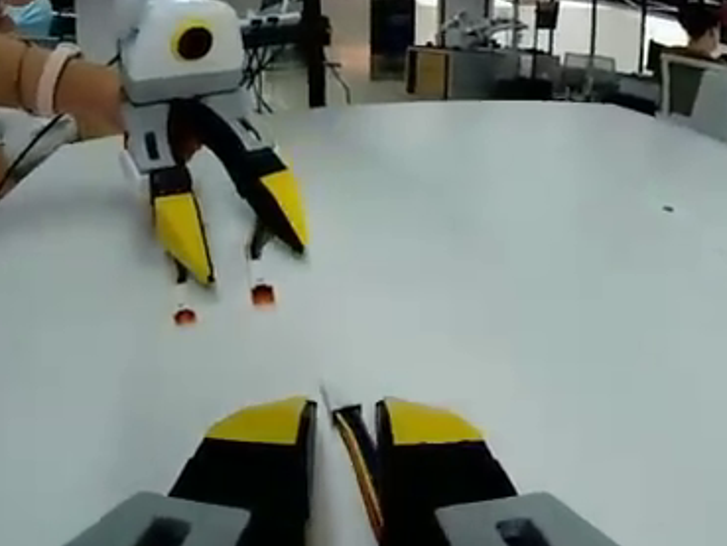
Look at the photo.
Who is nearer to the camera, the spot at pixel x=550, y=365 or the spot at pixel x=209, y=304?
the spot at pixel x=550, y=365
How far off is the tabletop located at x=637, y=292 from whoever took this picture?
20.0 cm
Camera distance of the spot at pixel x=627, y=314?
18.5 cm
